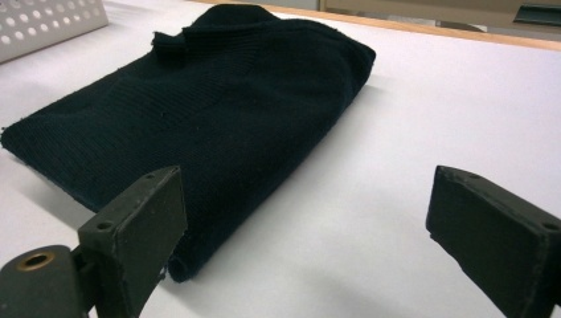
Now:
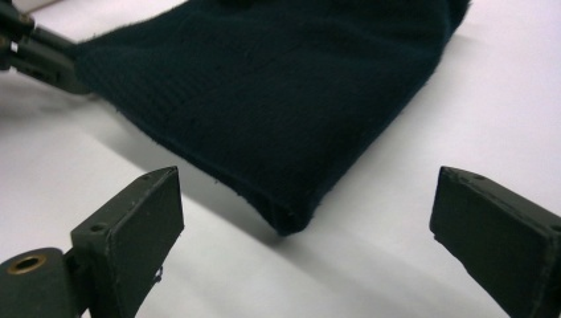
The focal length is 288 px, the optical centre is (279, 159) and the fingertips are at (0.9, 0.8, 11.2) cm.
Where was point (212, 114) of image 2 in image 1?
[113, 171]
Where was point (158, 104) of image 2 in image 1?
[68, 165]
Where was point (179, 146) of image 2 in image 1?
[85, 201]
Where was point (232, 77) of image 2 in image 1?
[144, 134]
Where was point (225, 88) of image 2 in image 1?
[134, 145]
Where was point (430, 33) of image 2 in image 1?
[329, 91]
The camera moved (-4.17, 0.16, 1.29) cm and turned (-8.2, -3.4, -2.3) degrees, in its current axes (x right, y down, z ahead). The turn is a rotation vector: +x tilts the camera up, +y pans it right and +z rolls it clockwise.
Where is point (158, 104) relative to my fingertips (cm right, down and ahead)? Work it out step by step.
In image 1: (68, 165)
Lens distortion: small
Corrected for the turn = (68, 165) rotated by (8.2, 3.4, 2.3) degrees = (92, 116)
Disparity in x = 92 - 158 = -66 px
Pixels from centre = 92 - 279 = -187 px
Depth = (focal length * move right - pixels from centre * move ahead) / disparity = (288 * (-4.17) - (-187) * 1.29) / (-66) = (-1200.96 - (-241.23)) / (-66) = -959.73 / (-66) = 14.5 cm
Right of the camera = (x - centre x) * depth / focal length = (158 - 279) * 14.5 / 288 = -6.1 cm
Down from the camera = (y - centre y) * depth / focal length = (104 - 159) * 14.5 / 288 = -2.8 cm
Offset = (right, down, depth) - fingertips = (-6.1, -2.8, 14.5) - (0.9, 0.8, 11.2) = (-7.0, -3.6, 3.3) cm
Between the fingers? no
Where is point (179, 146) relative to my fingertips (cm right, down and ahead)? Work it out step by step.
In image 1: (85, 201)
Lens distortion: small
Corrected for the turn = (85, 201) rotated by (8.2, 3.4, 2.3) degrees = (110, 152)
Disparity in x = 110 - 179 = -69 px
Pixels from centre = 110 - 279 = -169 px
Depth = (focal length * move right - pixels from centre * move ahead) / disparity = (288 * (-4.17) - (-169) * 1.29) / (-69) = (-1200.96 - (-218.01)) / (-69) = -982.95 / (-69) = 14.2 cm
Right of the camera = (x - centre x) * depth / focal length = (179 - 279) * 14.2 / 288 = -4.9 cm
Down from the camera = (y - centre y) * depth / focal length = (146 - 159) * 14.2 / 288 = -0.6 cm
Offset = (right, down, depth) - fingertips = (-4.9, -0.6, 14.2) - (0.9, 0.8, 11.2) = (-5.8, -1.4, 3.0) cm
Between the fingers? no
